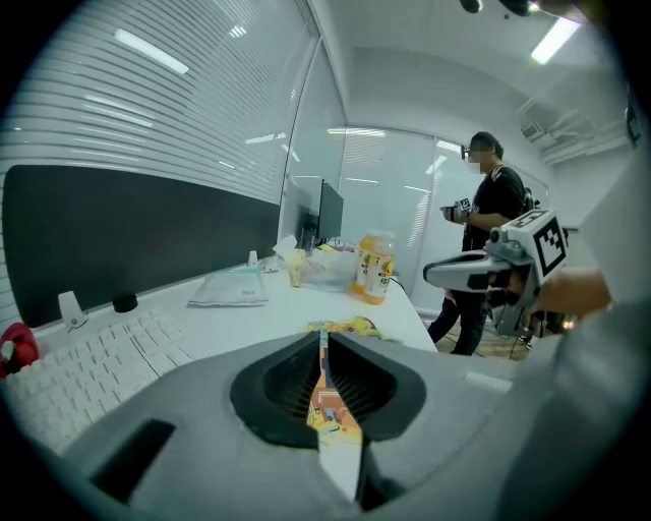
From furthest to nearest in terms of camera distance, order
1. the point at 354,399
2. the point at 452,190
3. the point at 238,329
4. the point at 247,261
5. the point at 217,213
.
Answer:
the point at 452,190 > the point at 247,261 > the point at 217,213 > the point at 238,329 > the point at 354,399

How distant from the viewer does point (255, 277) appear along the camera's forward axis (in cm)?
43.2

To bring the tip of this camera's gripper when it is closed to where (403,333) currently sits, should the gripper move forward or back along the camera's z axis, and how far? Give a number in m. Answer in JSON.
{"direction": "forward", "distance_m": 0.172}

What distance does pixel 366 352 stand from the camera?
2.80 inches

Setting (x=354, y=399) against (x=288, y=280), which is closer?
(x=354, y=399)

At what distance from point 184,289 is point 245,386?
408 millimetres

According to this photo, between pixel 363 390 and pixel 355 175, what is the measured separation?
2181 mm

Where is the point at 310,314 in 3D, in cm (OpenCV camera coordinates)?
(-3.1, 12.2, 31.9)

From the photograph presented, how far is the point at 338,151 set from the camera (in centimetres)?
162.2

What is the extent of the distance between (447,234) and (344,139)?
6.195 ft

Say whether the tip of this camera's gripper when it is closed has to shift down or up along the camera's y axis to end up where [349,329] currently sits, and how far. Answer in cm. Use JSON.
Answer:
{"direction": "down", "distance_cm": 8.5}

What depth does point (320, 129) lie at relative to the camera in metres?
1.03

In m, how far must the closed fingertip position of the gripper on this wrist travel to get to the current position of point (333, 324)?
0.20

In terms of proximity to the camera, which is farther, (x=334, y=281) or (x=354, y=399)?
(x=334, y=281)

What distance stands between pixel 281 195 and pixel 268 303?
23.15 inches

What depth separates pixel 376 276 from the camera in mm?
392

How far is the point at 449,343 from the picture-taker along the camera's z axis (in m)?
1.33

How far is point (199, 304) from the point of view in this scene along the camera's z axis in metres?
0.25

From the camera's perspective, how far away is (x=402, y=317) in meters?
0.34

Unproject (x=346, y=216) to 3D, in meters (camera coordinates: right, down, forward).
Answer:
(0.281, -0.563, 1.990)

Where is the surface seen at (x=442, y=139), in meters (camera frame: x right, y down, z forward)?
(1.619, -1.634, 1.477)

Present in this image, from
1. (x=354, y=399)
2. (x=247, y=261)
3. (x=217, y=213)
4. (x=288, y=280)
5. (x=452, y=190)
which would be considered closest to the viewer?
(x=354, y=399)

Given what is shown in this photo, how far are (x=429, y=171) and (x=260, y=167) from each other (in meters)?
2.10

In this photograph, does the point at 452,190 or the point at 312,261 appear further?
the point at 452,190

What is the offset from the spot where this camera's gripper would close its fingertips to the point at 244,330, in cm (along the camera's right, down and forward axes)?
(-14.8, 7.1, 12.4)

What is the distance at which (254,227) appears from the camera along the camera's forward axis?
0.55m

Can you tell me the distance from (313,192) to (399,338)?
1181mm
